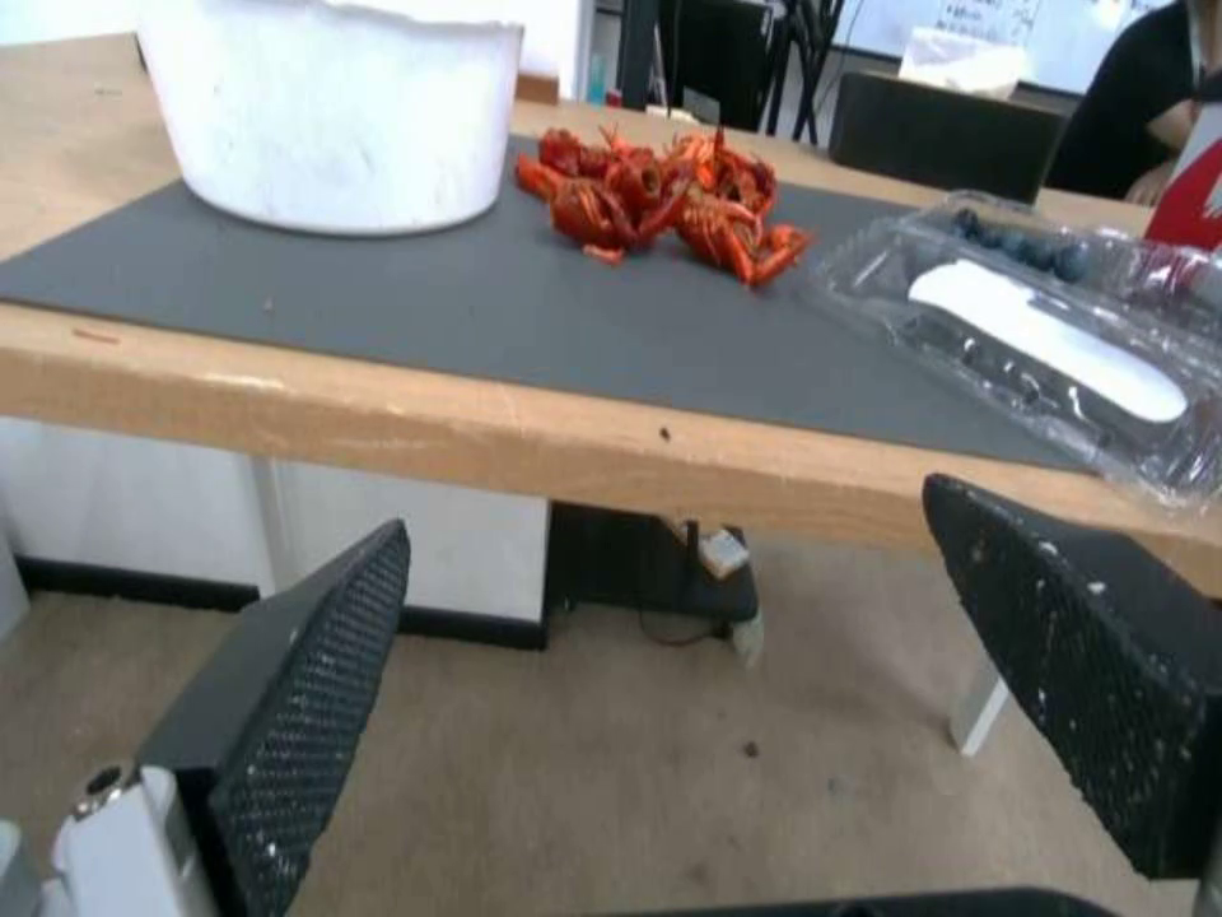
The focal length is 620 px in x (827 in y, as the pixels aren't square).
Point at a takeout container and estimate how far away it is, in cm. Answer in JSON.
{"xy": [320, 116], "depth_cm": 29.7}
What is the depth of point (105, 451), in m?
1.06
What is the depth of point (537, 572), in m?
1.12
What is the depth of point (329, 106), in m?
0.30
